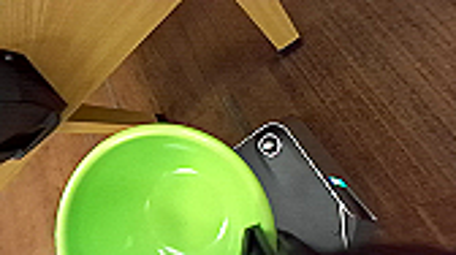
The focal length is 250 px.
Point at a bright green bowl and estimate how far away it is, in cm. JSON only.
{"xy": [164, 196], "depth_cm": 16.3}
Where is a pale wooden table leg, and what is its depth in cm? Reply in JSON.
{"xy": [264, 12], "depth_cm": 62.5}
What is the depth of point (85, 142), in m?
1.53
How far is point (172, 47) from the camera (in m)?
1.16
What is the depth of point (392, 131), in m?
0.71
